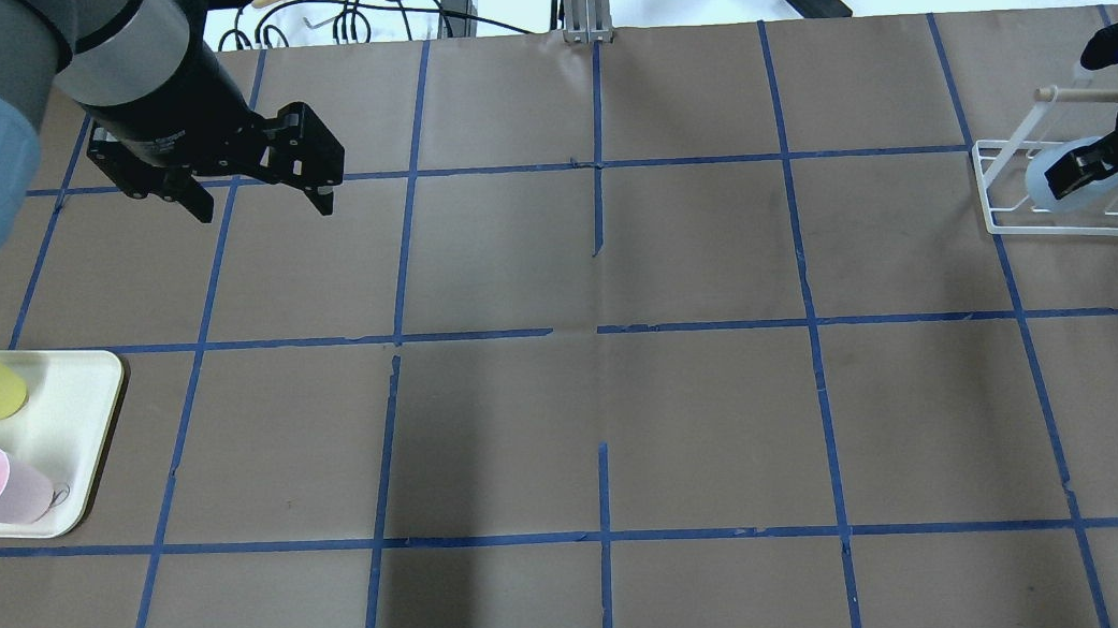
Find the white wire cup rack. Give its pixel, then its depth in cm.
(1048, 97), 77.8 cm
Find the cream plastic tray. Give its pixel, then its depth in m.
(63, 421), 0.869 m
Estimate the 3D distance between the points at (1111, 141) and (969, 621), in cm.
47.1
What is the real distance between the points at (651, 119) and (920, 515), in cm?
59.1
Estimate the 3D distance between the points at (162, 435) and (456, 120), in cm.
54.2
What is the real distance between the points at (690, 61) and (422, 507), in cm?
69.3
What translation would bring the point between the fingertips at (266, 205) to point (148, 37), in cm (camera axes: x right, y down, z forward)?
2.3, -4.8, -19.3
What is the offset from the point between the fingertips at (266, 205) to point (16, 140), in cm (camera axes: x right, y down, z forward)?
2.6, 2.7, -28.3
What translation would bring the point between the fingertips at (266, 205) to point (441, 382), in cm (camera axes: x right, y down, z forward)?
7.4, 15.0, 30.4
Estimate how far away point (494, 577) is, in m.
0.774
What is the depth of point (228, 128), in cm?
44.4
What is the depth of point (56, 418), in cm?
87.0
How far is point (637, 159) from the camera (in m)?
0.984
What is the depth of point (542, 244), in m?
0.940
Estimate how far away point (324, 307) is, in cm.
91.4
